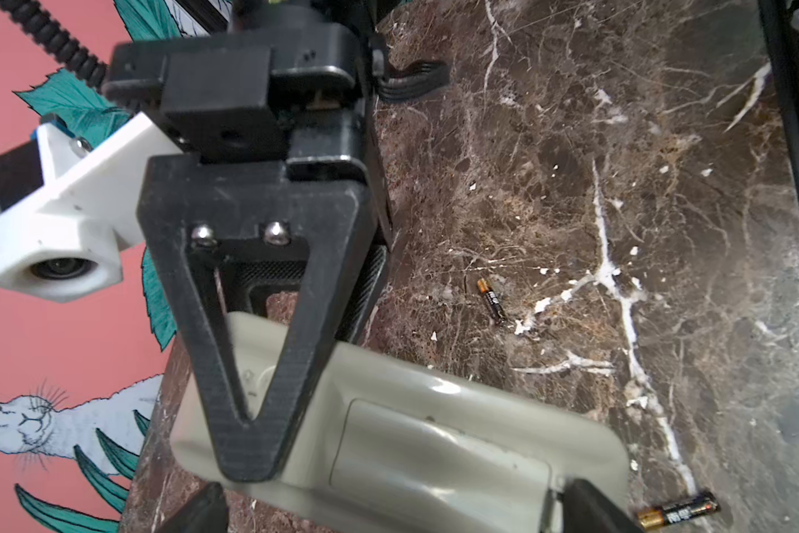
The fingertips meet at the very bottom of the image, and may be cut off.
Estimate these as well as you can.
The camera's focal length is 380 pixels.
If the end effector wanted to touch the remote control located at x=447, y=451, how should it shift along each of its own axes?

1.6 centimeters right; 0.6 centimeters up; 1.0 centimeters forward

